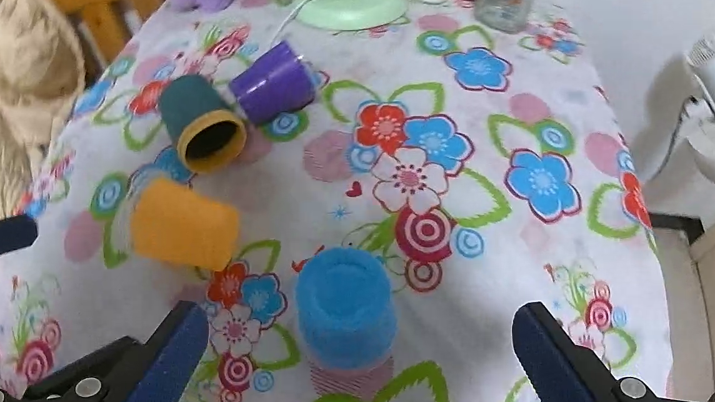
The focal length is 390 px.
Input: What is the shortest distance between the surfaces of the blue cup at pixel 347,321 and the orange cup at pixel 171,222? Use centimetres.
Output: 8.3 cm
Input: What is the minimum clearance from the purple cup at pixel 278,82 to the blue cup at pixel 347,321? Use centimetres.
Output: 18.7 cm
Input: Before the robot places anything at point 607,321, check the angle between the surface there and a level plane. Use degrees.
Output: 0 degrees
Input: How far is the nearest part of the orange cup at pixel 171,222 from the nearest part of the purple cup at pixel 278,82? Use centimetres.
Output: 10.9 cm
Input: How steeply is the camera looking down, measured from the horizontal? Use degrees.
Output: 57 degrees
